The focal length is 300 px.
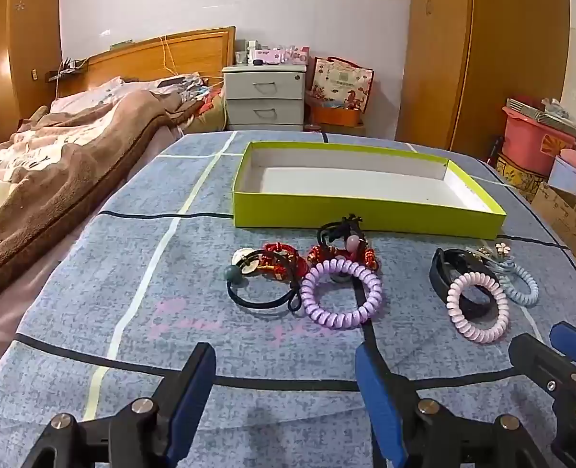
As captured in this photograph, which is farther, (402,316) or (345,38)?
(345,38)

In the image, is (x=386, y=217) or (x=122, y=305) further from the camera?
(x=386, y=217)

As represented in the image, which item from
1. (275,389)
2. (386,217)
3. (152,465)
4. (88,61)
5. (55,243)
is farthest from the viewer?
(88,61)

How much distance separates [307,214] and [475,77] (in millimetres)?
1120

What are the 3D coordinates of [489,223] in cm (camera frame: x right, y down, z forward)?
(20.5, -1.7, 25.1)

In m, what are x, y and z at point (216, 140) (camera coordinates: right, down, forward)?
(-0.117, -0.157, 0.464)

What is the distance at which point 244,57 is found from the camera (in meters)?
1.553

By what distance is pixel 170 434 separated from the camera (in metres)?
0.059

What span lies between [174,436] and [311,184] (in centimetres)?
29.6

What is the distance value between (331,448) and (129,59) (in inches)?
85.87

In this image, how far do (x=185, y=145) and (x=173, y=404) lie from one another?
447 mm

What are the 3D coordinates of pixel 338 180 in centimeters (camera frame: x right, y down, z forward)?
(5.9, -6.4, 34.4)

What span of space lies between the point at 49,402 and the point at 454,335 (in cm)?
26.4

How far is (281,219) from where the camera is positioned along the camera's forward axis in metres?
0.251

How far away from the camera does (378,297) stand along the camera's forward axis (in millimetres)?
177

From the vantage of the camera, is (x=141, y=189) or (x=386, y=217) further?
(x=141, y=189)

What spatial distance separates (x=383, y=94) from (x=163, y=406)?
1.984m

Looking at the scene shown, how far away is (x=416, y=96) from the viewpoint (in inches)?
54.45

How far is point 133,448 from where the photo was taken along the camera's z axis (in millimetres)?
50

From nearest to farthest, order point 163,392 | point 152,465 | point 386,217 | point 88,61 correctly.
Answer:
point 152,465
point 163,392
point 386,217
point 88,61

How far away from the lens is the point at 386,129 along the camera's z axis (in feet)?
5.961

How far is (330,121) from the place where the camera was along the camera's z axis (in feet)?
5.288

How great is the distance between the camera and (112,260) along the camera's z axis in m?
0.215
